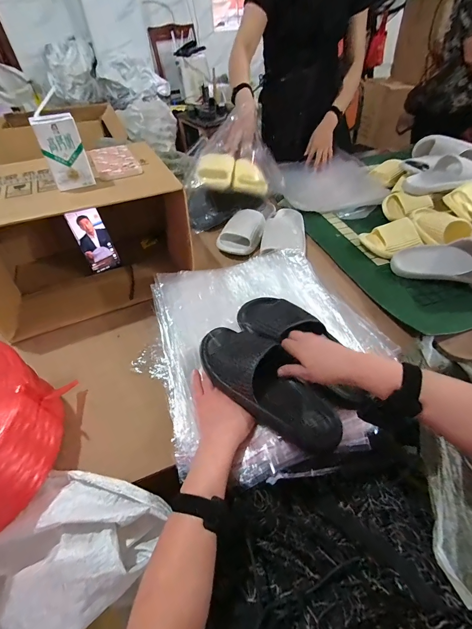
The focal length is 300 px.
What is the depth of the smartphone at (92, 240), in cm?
72.3
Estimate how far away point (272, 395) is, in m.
0.445
